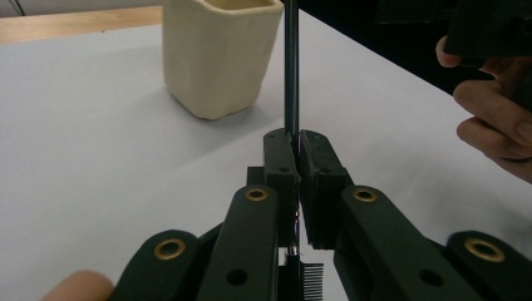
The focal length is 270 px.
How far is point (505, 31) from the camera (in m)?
0.159
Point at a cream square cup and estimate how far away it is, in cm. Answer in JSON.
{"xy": [218, 31], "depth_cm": 19.9}
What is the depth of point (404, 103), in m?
0.392
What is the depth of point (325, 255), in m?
0.202
